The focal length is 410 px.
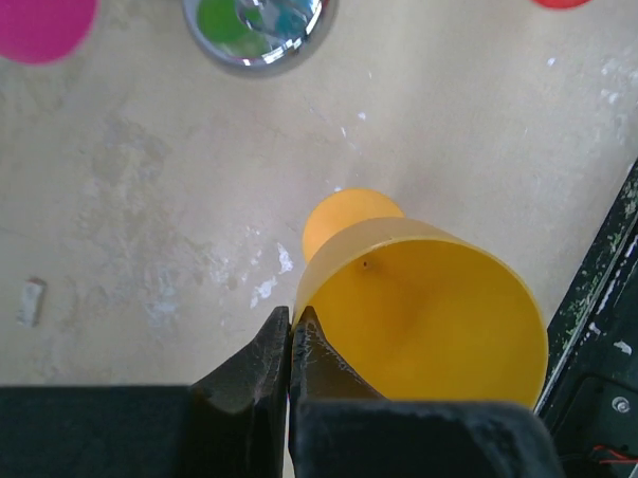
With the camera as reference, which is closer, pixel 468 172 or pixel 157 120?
pixel 468 172

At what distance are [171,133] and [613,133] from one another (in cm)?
40.8

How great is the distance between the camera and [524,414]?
33mm

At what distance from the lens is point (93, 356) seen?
468 millimetres

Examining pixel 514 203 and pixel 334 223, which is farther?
pixel 514 203

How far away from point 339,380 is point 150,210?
1.320 ft

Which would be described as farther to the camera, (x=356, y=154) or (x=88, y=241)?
(x=88, y=241)

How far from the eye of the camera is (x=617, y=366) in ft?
1.18

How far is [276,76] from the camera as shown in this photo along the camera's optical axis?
1.300ft

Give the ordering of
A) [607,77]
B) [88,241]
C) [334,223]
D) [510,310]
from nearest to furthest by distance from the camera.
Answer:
[510,310] < [334,223] < [607,77] < [88,241]

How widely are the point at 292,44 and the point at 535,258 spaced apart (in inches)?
11.51

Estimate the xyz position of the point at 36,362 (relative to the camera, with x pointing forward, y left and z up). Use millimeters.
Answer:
(485, 339, -148)

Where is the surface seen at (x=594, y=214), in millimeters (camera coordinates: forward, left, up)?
(356, -240, 22)

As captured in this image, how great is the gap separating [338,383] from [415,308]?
11.4cm

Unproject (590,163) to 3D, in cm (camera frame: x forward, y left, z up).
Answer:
(35.2, -23.4, 6.5)

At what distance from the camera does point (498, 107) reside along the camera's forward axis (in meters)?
0.36

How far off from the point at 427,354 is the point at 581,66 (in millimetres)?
312

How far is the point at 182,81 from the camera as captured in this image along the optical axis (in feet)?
1.36

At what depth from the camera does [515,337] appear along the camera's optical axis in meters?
0.14

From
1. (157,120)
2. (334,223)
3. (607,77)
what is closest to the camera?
(334,223)

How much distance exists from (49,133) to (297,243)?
30.5 cm

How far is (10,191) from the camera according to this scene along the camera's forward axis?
468 millimetres

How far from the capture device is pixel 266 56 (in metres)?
0.38
